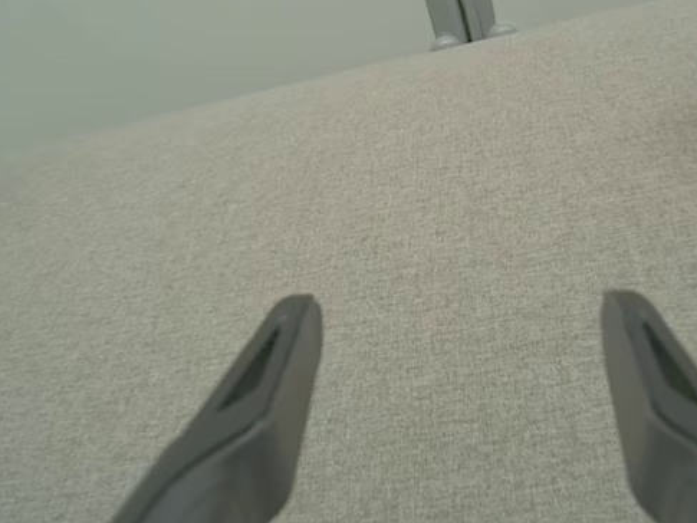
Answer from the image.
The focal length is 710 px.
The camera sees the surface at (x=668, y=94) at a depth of 12.9 inches.
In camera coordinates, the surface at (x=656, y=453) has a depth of 3.1 inches.
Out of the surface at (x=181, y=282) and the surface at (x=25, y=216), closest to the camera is the surface at (x=181, y=282).
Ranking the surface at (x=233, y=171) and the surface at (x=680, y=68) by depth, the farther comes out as the surface at (x=233, y=171).
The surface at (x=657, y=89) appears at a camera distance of 13.1 inches.
